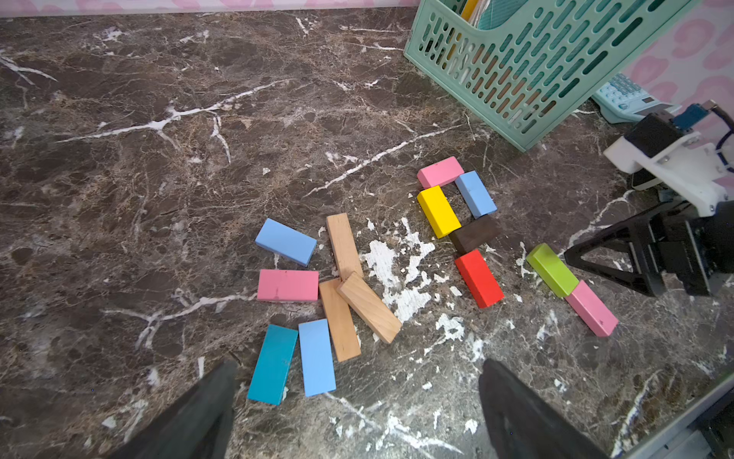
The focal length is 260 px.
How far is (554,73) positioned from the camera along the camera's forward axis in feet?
1.087

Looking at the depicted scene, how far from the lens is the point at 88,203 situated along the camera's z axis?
0.273m

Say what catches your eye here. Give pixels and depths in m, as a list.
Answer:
- loose blocks (369, 305): 0.264 m

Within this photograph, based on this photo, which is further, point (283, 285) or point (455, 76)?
point (455, 76)

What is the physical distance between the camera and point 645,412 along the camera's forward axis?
0.982 feet

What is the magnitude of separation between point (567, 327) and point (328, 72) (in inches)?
18.47

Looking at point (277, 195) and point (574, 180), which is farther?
point (574, 180)

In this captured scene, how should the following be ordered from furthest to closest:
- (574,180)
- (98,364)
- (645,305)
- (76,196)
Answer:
(574,180) → (645,305) → (76,196) → (98,364)

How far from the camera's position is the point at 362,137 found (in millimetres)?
368

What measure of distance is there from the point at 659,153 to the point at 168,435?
0.373m

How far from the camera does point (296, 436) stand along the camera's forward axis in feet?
0.767

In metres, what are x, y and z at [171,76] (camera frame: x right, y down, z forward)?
(-0.255, -0.194, 0.349)

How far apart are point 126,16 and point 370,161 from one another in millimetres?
409

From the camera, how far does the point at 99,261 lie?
0.838ft

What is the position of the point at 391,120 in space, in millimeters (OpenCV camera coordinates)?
(49, -154, 389)

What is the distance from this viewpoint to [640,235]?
0.787 ft

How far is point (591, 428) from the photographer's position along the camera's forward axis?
282mm

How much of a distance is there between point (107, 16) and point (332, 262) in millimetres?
466
